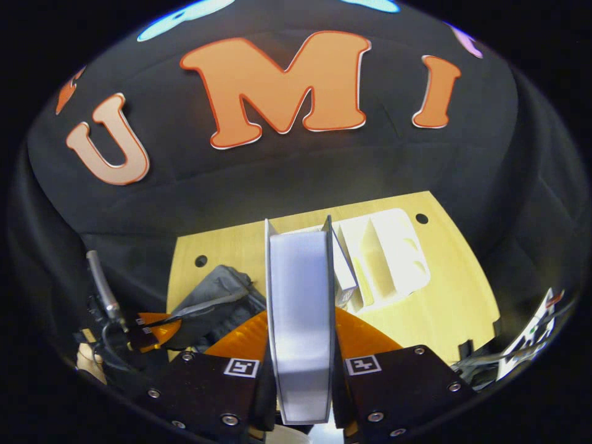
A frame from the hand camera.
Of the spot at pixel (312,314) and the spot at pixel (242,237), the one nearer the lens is the spot at pixel (312,314).
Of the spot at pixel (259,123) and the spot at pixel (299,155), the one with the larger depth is the spot at pixel (299,155).
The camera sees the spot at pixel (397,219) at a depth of 47.4 centimetres.
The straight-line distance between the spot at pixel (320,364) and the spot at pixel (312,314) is 3.8 centimetres.
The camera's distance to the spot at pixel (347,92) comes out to 31.9 centimetres.
